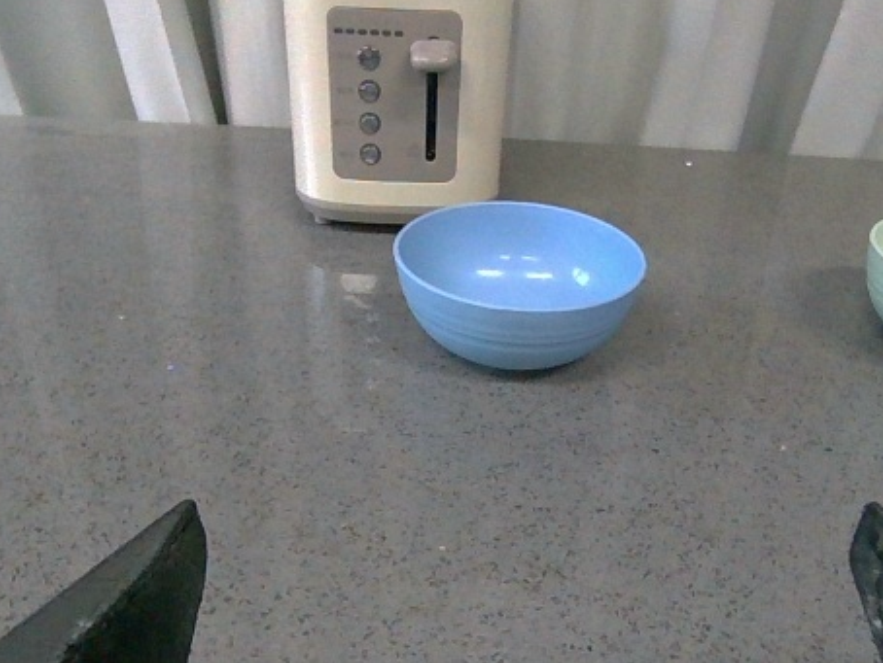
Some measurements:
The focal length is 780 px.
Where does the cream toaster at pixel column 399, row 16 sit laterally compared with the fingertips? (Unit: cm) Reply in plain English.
That's 3.8 cm to the left.
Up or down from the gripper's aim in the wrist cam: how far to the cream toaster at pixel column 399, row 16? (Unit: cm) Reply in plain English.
1.8 cm up in the tool frame.
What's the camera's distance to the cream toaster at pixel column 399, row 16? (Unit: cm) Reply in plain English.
It's roughly 47.7 cm from the lens.
